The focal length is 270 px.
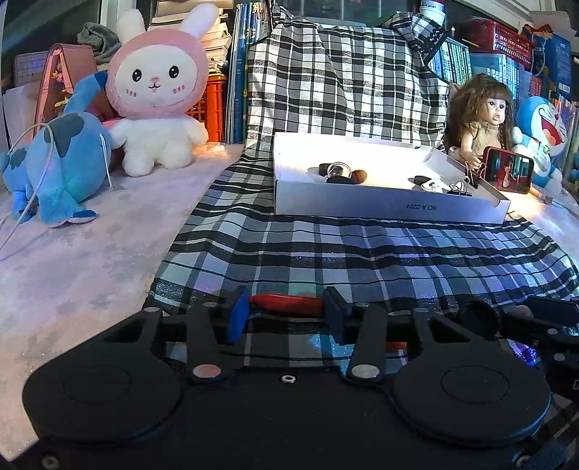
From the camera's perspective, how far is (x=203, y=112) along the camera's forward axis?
0.457m

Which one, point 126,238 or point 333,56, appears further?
point 333,56

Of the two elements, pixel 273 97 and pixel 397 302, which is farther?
pixel 273 97

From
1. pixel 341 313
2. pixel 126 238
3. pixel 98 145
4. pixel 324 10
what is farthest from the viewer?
pixel 324 10

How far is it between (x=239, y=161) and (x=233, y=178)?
0.259 feet

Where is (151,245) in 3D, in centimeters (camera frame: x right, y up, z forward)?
(-11.6, -1.6, 21.0)

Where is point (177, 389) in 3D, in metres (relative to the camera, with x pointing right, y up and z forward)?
(-0.025, -0.037, 0.049)

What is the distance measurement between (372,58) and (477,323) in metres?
0.474

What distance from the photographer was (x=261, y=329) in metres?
0.147

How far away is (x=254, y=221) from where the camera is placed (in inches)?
9.53

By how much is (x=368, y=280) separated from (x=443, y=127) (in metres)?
0.443

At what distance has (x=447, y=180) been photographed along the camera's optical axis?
37.7cm

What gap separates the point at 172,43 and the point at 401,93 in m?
0.402

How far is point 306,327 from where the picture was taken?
150 mm

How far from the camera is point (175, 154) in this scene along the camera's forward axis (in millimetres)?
378

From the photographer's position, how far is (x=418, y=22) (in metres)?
0.369

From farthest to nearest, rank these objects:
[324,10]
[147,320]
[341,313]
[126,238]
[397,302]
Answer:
[324,10] → [126,238] → [397,302] → [341,313] → [147,320]

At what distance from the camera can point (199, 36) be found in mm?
337

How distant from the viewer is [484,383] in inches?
1.72

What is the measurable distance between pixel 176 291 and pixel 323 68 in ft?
1.406

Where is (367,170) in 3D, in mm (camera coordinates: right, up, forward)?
(117, 83, 379)

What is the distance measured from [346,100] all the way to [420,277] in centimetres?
36.3

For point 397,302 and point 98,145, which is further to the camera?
point 98,145
